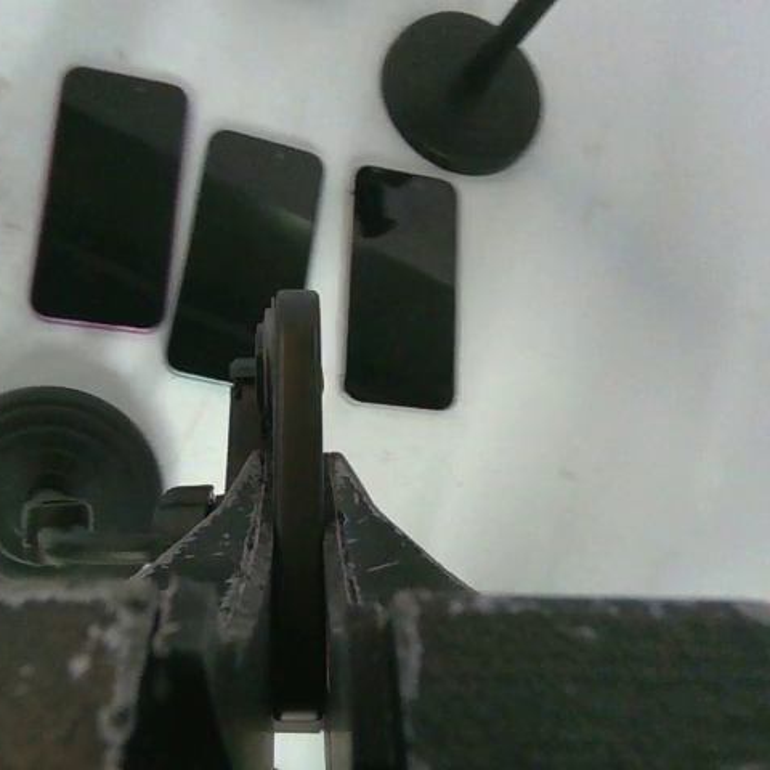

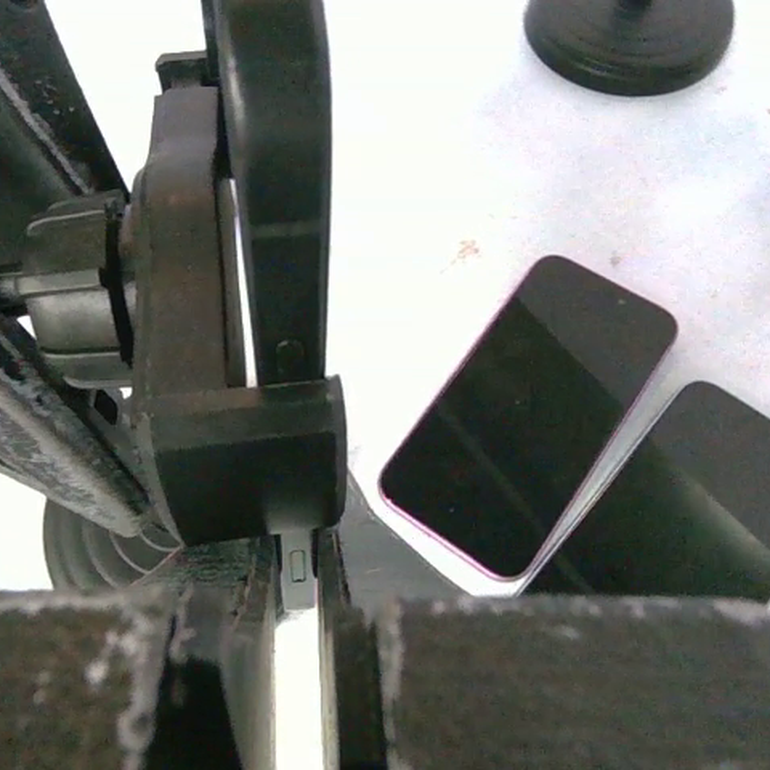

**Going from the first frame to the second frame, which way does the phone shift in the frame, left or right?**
Right

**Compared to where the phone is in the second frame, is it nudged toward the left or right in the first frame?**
Left

